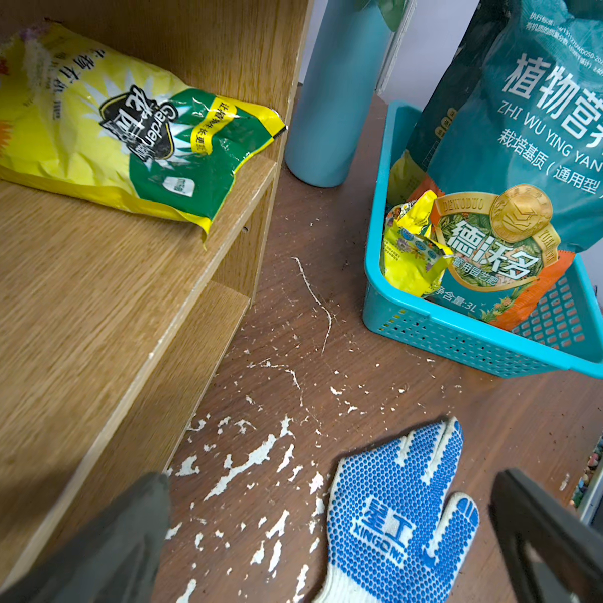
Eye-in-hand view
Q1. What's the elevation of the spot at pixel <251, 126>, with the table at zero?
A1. 19.6 cm

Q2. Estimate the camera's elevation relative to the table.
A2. 31.0 cm

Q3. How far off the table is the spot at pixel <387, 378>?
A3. 0.0 cm

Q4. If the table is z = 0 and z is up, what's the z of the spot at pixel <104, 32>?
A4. 20.1 cm

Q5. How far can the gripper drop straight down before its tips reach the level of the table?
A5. 20.8 cm

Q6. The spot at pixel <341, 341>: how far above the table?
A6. 0.0 cm

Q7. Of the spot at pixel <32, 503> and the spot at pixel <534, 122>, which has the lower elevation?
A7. the spot at pixel <32, 503>

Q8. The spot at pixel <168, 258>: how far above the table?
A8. 17.2 cm

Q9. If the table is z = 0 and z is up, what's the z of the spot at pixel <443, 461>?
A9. 1.6 cm

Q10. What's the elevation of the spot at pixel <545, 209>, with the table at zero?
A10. 16.8 cm

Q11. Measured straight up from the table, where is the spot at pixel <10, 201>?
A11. 17.1 cm

